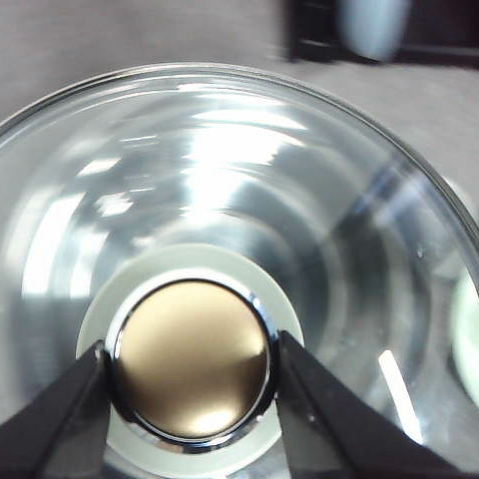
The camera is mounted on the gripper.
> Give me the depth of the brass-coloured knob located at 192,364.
Estimated at 11.5 cm.
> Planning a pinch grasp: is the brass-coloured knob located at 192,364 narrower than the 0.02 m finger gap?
nope
